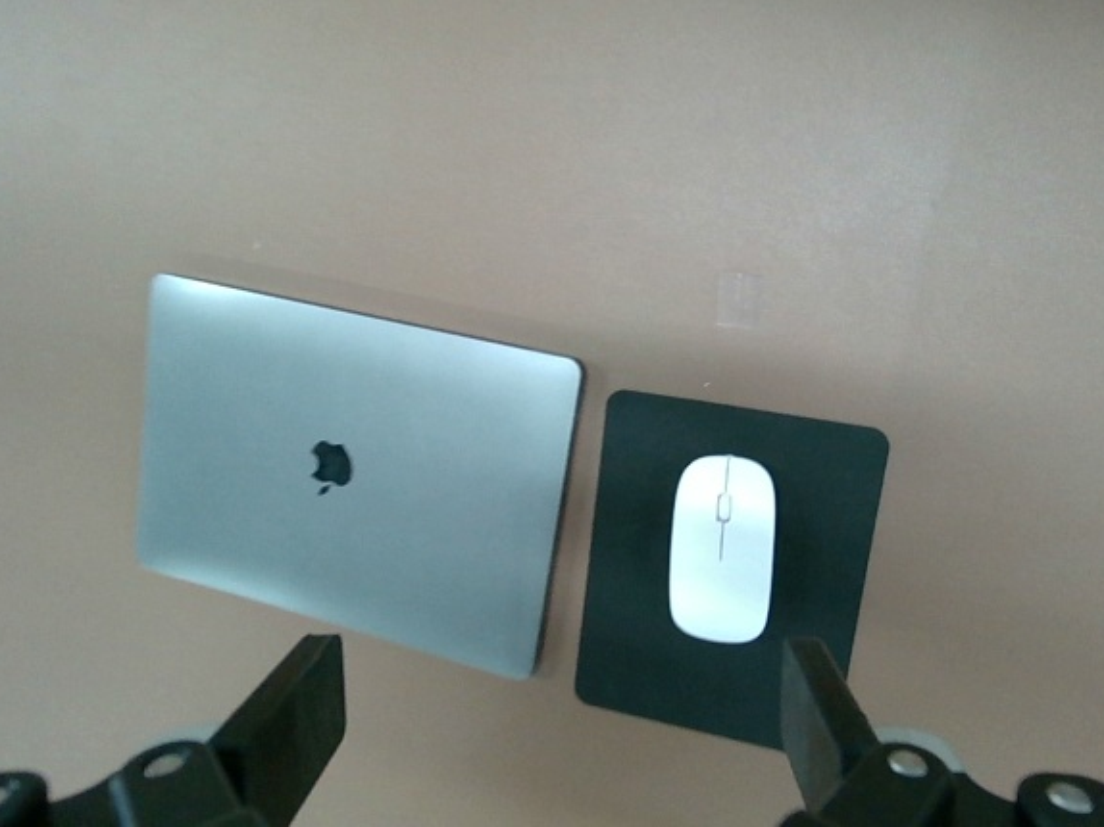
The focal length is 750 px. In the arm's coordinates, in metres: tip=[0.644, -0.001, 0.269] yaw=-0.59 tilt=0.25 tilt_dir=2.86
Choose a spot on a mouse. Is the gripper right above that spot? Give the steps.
Mouse: at (724, 527)
Where the gripper would land: (707, 403)
Gap right in the picture ≈ 0.012 m
Gap up in the picture ≈ -0.067 m
Picture right, in the arm's axes = (cos(yaw), sin(yaw)) = (cos(-0.59), sin(-0.59)) = (0.831, -0.556)
Picture up, in the arm's axes = (-sin(yaw), cos(yaw)) = (0.556, 0.831)
Move = gap right × picture right + gap up × picture up = 0.012 × (0.831, -0.556) + (-0.067) × (0.556, 0.831) = (-0.027, -0.062) m
Target = tip + move = (0.644, -0.001) + (-0.027, -0.062) = (0.617, -0.063) m
Distance to move = √((-0.027)² + (-0.062)²) = 0.068 m
Lined up (within 0.02 m)? 0.068 ≥ 0.02, so no
